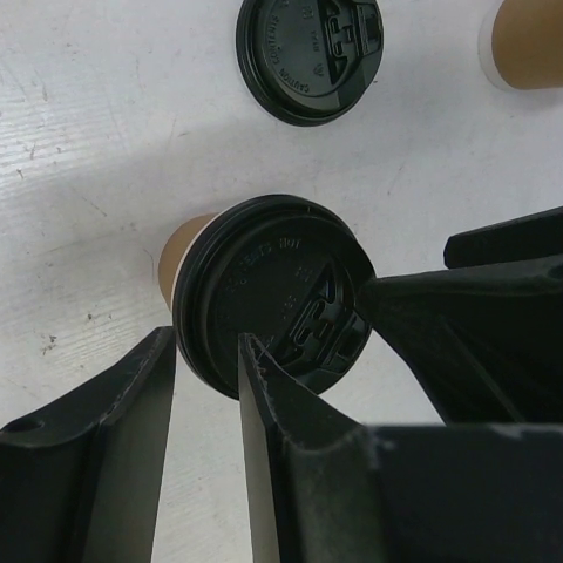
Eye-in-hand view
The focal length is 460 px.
Query: To get the black lid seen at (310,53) sliding toward the cup, which side of it do I hit, right or left, camera view?
a. left b. right
Result: a
Query: Measuring how far the black lid is from the cup, with the tape's end hooked on the cup, which way does the tape run across the photo: right or left?
a. right b. left
Result: b
